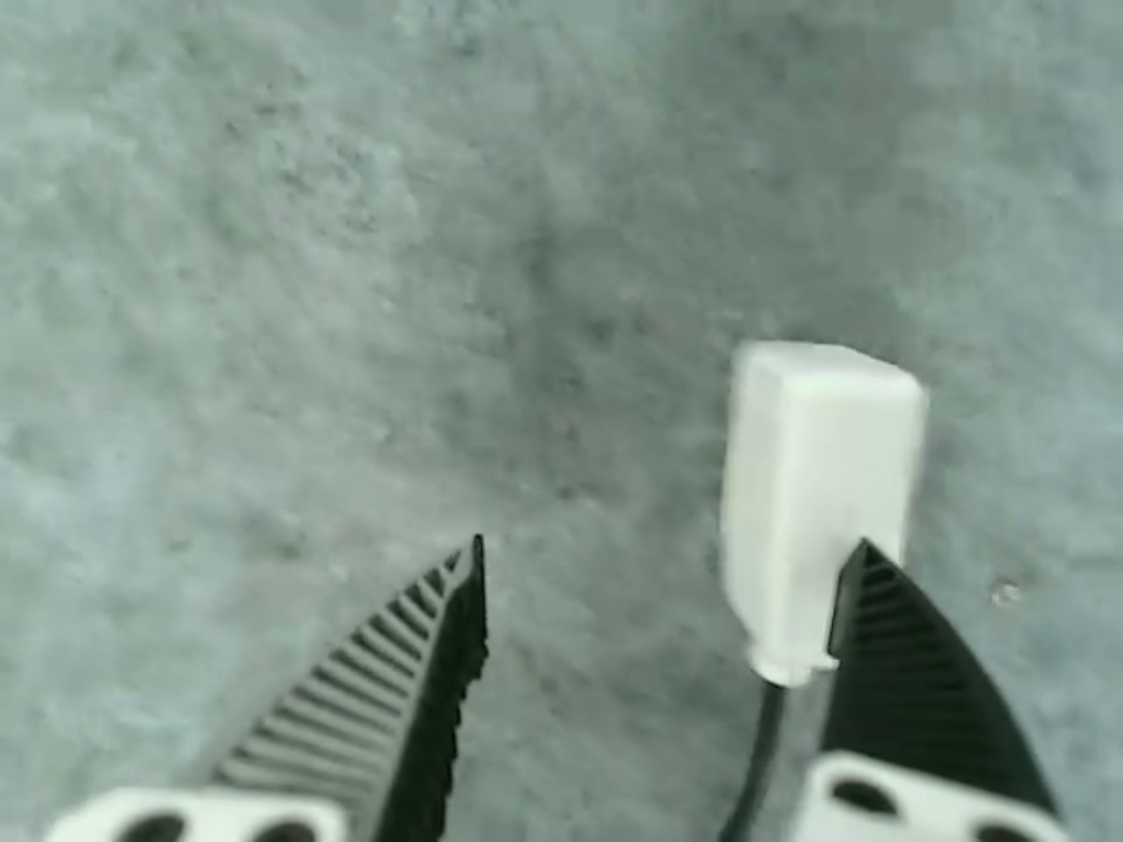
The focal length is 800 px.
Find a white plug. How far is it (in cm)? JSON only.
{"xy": [825, 456], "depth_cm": 11.6}
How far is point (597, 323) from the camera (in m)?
0.132
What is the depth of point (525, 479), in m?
0.134
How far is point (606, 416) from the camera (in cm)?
13.5
